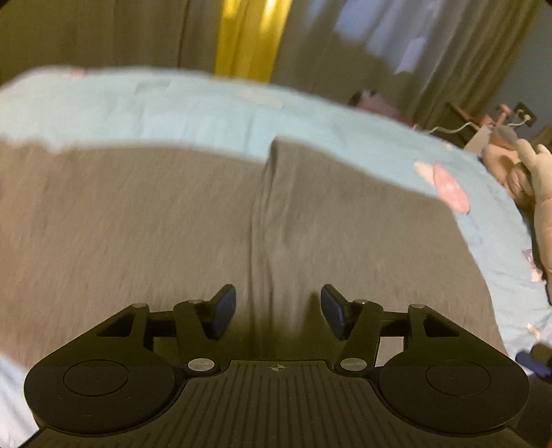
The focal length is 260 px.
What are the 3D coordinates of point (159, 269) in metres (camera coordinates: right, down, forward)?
(-0.091, 0.033, 0.182)

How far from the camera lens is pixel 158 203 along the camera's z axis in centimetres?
21.6

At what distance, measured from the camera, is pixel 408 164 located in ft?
1.389

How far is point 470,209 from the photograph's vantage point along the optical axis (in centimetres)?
41.5

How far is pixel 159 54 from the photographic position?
0.812m

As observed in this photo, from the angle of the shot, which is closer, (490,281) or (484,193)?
(490,281)

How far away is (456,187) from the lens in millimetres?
447

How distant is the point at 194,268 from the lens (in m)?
0.188

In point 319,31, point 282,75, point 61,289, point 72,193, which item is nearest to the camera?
point 61,289

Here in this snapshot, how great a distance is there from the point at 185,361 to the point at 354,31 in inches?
50.22

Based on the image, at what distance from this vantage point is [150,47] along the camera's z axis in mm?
771

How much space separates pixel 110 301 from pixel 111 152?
0.544 ft

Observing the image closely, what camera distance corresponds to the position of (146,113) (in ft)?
0.952

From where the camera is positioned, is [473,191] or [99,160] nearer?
[99,160]

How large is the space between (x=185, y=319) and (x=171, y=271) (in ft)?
0.357

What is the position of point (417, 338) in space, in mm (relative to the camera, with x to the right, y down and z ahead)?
(44, 35, 68)

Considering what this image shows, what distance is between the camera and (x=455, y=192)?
42.8 cm

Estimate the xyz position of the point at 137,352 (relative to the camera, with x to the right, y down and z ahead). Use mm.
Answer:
(-40, 36, 60)

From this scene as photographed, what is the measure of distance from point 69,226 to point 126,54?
100.4 centimetres

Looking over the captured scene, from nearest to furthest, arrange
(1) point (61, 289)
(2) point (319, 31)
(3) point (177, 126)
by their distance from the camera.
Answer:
1. (1) point (61, 289)
2. (3) point (177, 126)
3. (2) point (319, 31)

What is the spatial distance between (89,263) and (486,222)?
627 millimetres

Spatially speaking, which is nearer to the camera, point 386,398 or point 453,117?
point 386,398

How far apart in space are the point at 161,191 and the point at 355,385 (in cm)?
22.5
